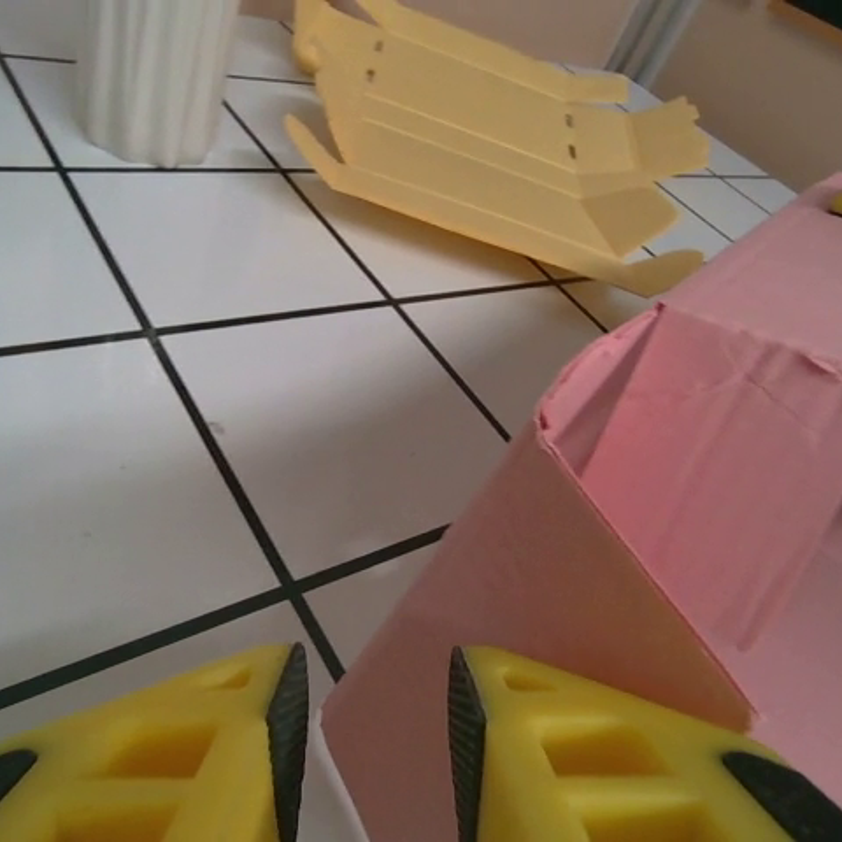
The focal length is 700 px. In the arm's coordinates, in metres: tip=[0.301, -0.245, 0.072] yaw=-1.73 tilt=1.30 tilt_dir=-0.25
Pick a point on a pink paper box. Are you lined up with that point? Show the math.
Pink paper box: at (674, 544)
Going straight down, the gripper lands at: (271, 830)
Offset right in the image ≈ 0.053 m
Offset up in the image ≈ 0.030 m
Image right, in the arm's axes = (cos(yaw), sin(yaw)) = (cos(-1.73), sin(-1.73)) = (-0.159, -0.987)
Image up, in the arm's axes = (-sin(yaw), cos(yaw)) = (0.987, -0.159)
Move = offset right × image right + offset up × image up = 0.053 × (-0.159, -0.987) + 0.030 × (0.987, -0.159) = (0.021, -0.057) m
Target = tip + move = (0.301, -0.245) + (0.021, -0.057) = (0.322, -0.302) m
Length of the move = √(0.021² + (-0.057)²) = 0.061 m
Lined up (within 0.02 m)? 0.061 ≥ 0.02, so no
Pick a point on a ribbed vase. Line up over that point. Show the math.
Ribbed vase: at (151, 62)
Going straight down, the gripper lands at: (271, 830)
Offset right in the image ≈ -0.085 m
Offset up in the image ≈ 0.243 m
Image right, in the arm's axes = (cos(yaw), sin(yaw)) = (cos(-1.73), sin(-1.73)) = (-0.159, -0.987)
Image up, in the arm's axes = (-sin(yaw), cos(yaw)) = (0.987, -0.159)
Move = offset right × image right + offset up × image up = -0.085 × (-0.159, -0.987) + 0.243 × (0.987, -0.159) = (0.253, 0.045) m
Target = tip + move = (0.301, -0.245) + (0.253, 0.045) = (0.554, -0.200) m
Length of the move = √(0.253² + 0.045²) = 0.257 m
Lined up before the move (within 0.02 m)? 0.257 ≥ 0.02, so no
